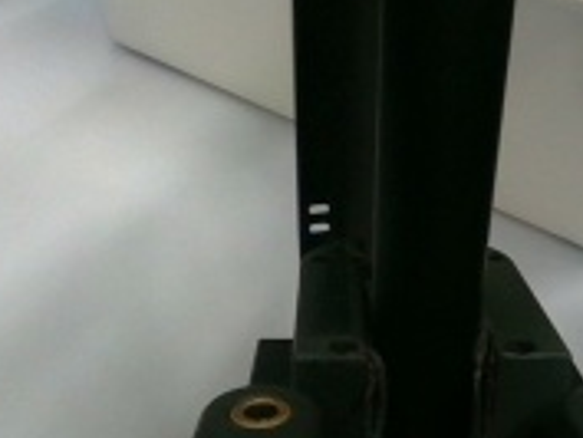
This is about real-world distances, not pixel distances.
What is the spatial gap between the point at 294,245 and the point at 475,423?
0.188 metres

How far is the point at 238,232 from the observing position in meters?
0.269

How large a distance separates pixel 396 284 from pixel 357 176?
56mm

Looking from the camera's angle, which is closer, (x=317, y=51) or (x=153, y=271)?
(x=317, y=51)

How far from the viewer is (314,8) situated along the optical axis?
0.360ft

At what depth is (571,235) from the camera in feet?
0.861

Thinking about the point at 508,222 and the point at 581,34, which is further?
the point at 508,222

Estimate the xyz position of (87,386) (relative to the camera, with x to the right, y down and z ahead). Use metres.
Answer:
(-0.062, 0.051, 0.218)

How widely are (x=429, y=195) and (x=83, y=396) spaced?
173 mm

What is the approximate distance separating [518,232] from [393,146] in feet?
0.716

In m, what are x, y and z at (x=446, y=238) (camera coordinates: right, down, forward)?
(0.016, 0.002, 0.071)

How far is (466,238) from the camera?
0.072 metres

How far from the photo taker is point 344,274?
0.337 feet

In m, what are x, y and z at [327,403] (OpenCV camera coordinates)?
(0.004, 0.021, 0.078)

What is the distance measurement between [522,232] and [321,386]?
213mm

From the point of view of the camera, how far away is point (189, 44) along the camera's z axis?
1.060 feet

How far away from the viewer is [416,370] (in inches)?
3.01

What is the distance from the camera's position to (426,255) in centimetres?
7.2

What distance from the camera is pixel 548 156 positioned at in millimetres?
248

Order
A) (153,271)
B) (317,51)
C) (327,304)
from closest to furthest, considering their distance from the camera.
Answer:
(327,304) < (317,51) < (153,271)

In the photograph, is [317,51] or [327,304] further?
[317,51]

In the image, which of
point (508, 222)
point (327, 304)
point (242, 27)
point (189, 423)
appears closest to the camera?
point (327, 304)

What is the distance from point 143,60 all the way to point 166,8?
0.042 m
